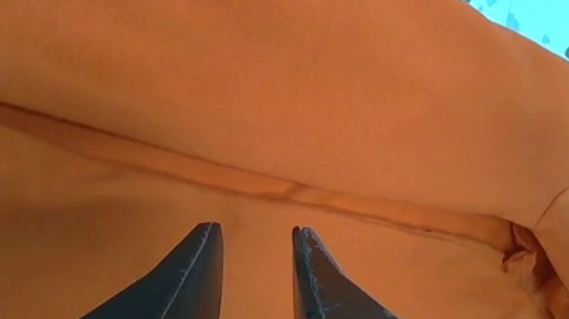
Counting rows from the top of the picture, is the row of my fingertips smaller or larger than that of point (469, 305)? smaller
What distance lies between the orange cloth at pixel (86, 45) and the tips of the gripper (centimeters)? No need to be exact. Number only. 8
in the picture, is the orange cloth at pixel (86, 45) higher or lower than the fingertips higher
